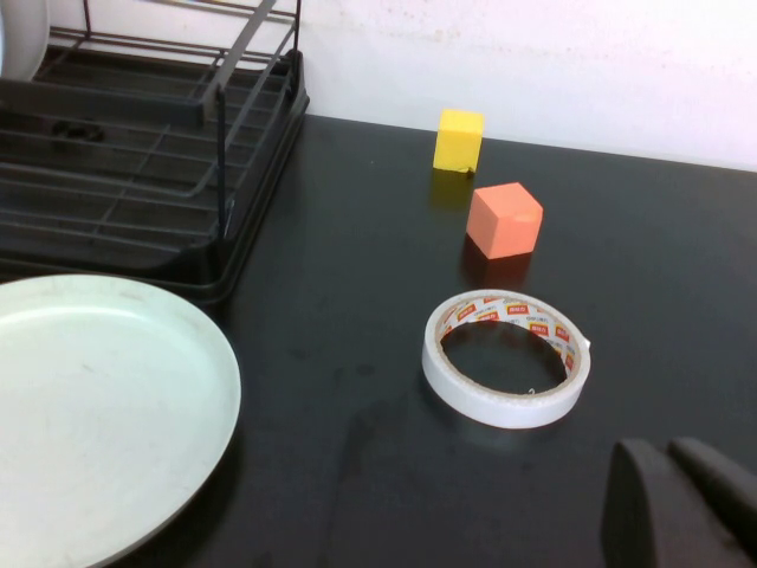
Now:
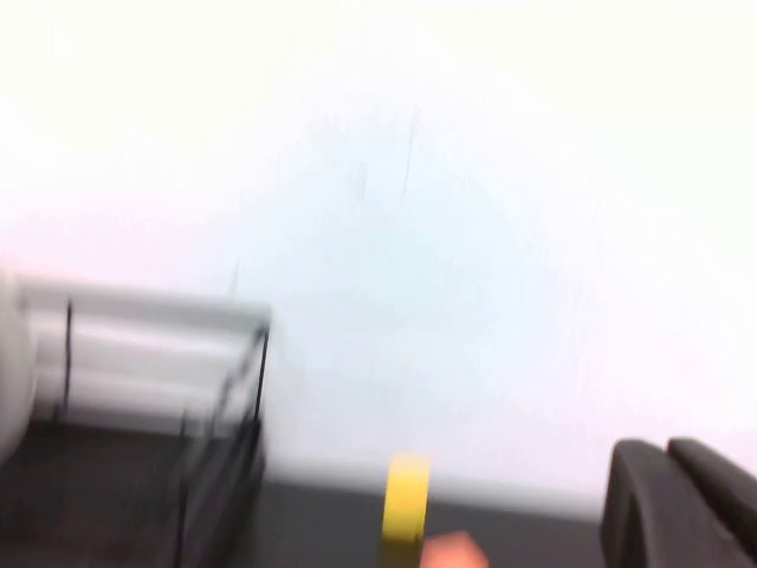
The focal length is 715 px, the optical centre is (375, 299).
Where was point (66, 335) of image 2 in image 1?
out of view
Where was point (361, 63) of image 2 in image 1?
out of view
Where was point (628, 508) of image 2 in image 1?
on the gripper
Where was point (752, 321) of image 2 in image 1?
out of view
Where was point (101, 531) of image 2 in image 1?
[141, 156]
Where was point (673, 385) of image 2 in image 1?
out of view
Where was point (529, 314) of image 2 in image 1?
out of view
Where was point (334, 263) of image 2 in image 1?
out of view
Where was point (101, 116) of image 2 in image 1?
out of view
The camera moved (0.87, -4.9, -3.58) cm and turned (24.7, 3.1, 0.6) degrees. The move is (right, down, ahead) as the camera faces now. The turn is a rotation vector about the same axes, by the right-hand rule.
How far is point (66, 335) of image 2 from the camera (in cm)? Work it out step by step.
In image 1: out of view, so can't triangulate
Estimated depth: about 69.7 cm
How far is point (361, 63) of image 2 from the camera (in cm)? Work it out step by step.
In image 1: out of view, so can't triangulate
Estimated depth: about 61.0 cm
